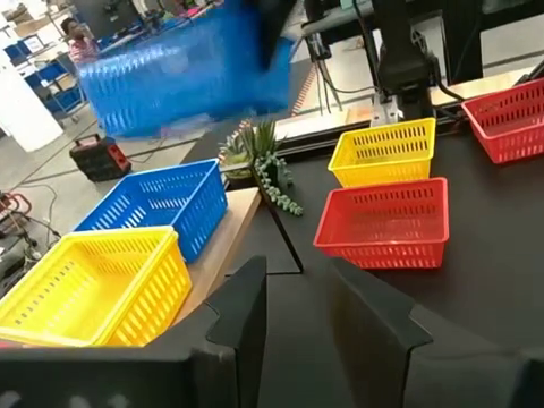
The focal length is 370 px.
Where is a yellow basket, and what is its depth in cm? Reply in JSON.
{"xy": [100, 295], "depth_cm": 38.1}
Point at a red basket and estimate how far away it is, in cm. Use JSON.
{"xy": [382, 230], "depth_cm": 50.4}
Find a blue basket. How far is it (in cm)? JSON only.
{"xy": [171, 196], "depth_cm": 44.8}
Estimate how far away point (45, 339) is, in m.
0.258
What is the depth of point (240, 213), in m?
0.410
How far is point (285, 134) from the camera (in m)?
0.839
